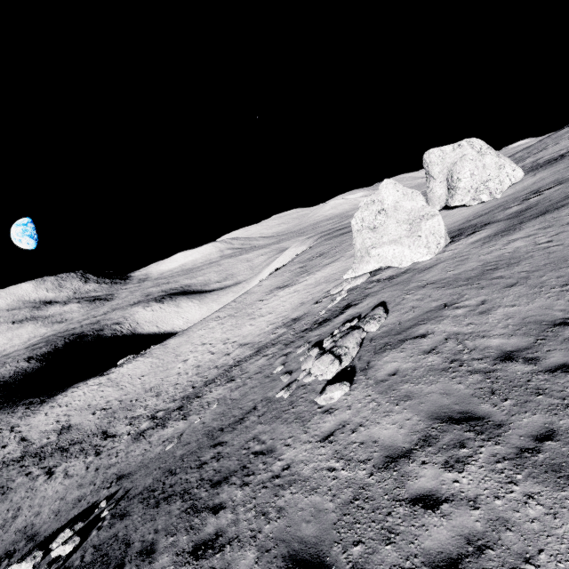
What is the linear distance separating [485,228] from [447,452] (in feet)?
54.4

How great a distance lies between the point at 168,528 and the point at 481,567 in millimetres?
8564

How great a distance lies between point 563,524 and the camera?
152 inches

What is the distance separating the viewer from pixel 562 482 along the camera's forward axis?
4.28 metres

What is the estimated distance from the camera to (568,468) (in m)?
4.41

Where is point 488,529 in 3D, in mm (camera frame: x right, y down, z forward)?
(3054, 3666, 4258)

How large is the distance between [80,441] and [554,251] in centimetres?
3787

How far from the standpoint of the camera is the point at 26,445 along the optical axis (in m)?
31.0

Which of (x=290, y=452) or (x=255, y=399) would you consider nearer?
(x=290, y=452)

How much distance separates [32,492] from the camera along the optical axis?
21328 mm

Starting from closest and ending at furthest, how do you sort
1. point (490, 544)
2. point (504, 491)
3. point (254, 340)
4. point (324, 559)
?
point (490, 544)
point (504, 491)
point (324, 559)
point (254, 340)

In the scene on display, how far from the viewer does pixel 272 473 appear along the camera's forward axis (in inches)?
321

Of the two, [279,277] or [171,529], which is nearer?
[171,529]

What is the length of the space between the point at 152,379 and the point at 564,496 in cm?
3822

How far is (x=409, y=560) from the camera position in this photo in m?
4.45

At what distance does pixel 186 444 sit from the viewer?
14375mm

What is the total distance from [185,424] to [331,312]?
11.8 metres

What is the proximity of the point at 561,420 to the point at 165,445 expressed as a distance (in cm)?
1757

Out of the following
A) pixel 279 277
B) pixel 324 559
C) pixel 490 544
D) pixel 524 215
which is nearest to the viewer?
pixel 490 544

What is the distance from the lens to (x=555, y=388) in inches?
227

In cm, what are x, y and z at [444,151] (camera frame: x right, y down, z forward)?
(1537, -1273, 2725)

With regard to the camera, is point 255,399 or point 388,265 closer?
point 255,399

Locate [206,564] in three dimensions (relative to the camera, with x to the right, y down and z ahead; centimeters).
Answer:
(-179, 647, 656)
